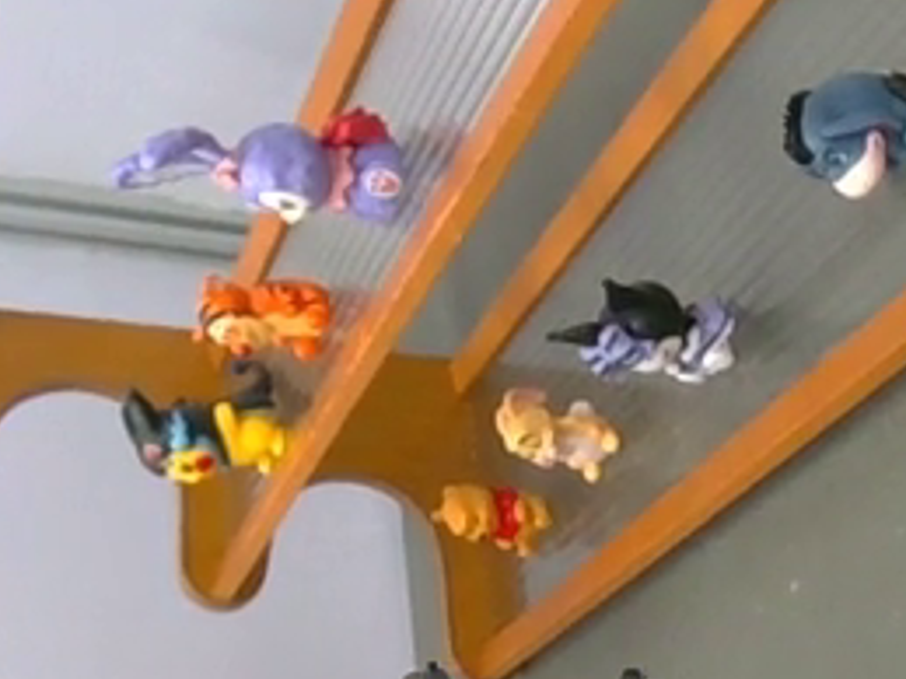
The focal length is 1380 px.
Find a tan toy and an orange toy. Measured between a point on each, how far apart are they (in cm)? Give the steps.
Tan toy: pixel (575, 442), depth ≈ 59.8 cm
Orange toy: pixel (257, 320), depth ≈ 51.4 cm
Difference across the image ≈ 12.5 cm
Depth difference = 59.8 − 51.4 = 8.4 cm
Distance = √(difference across the image² + depth difference²) = √(12.5² + 8.4²) = 15.1 cm
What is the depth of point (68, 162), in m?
0.917
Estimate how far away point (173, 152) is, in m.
0.424
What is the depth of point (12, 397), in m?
0.644
